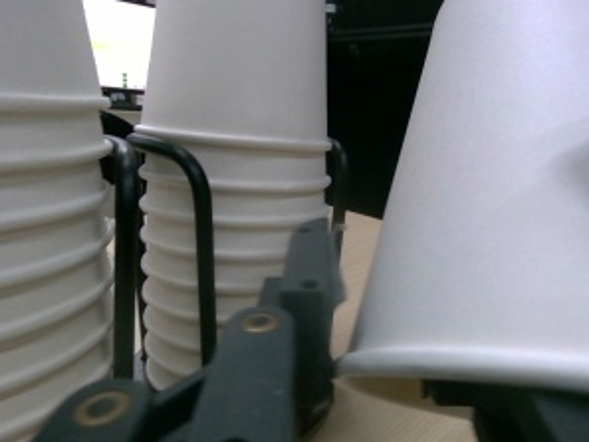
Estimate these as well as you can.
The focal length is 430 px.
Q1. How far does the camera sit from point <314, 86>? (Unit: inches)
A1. 7.3

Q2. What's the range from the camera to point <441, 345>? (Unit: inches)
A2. 2.5

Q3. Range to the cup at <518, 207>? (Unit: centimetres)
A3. 6.6

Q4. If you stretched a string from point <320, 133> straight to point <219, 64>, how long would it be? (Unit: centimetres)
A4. 5.3

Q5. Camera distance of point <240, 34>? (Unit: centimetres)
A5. 16.4

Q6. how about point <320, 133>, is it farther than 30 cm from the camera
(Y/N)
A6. N

